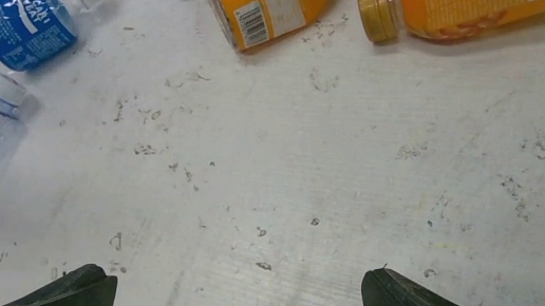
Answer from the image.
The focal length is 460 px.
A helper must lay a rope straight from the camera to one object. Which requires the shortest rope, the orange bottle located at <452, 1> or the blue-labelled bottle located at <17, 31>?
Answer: the orange bottle
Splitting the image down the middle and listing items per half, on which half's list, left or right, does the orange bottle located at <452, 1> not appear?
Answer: left
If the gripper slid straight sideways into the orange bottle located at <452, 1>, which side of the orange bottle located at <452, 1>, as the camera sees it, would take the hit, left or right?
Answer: left
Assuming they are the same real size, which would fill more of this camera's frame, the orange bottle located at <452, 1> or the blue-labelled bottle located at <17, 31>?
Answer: the orange bottle
